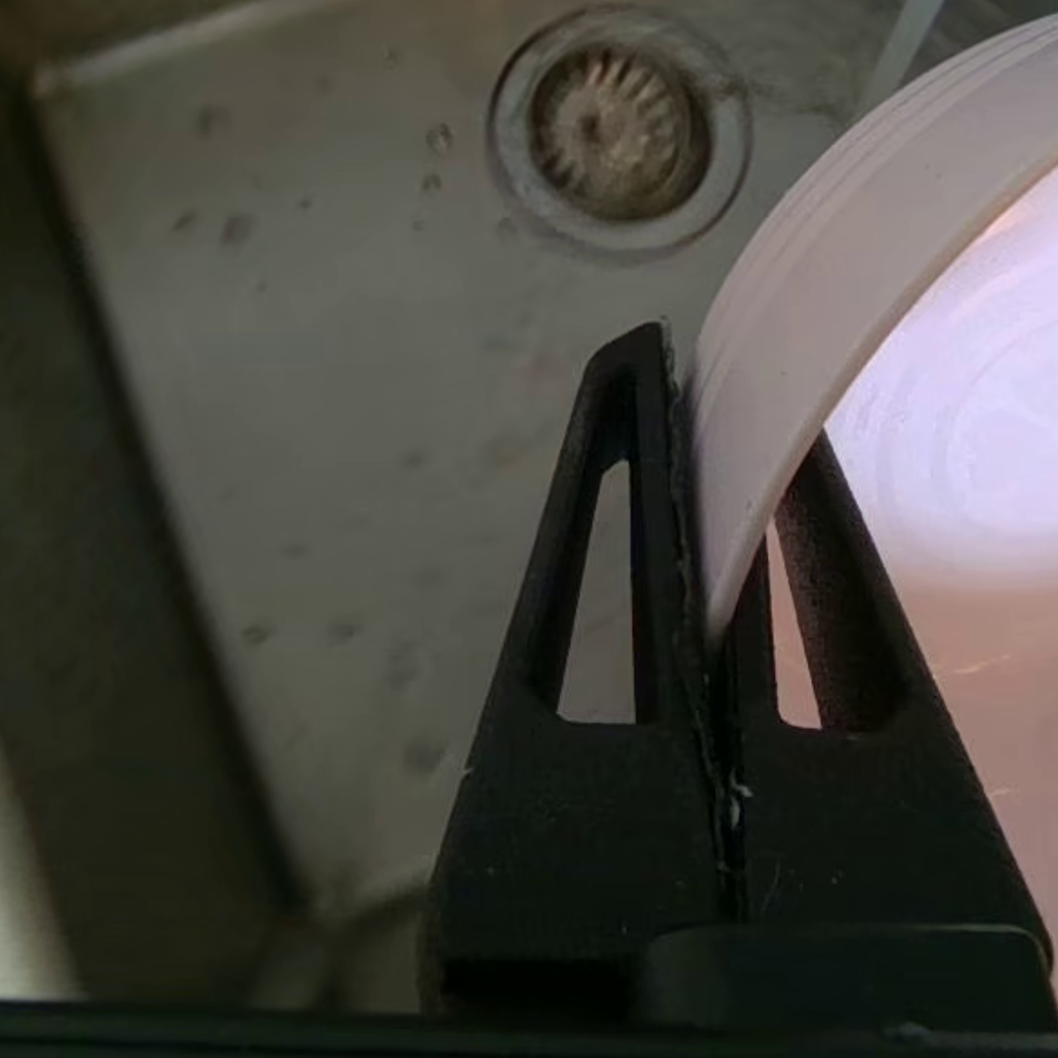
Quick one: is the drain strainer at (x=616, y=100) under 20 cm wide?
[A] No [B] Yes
B
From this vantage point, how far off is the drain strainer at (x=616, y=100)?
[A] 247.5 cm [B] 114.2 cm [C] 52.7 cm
C
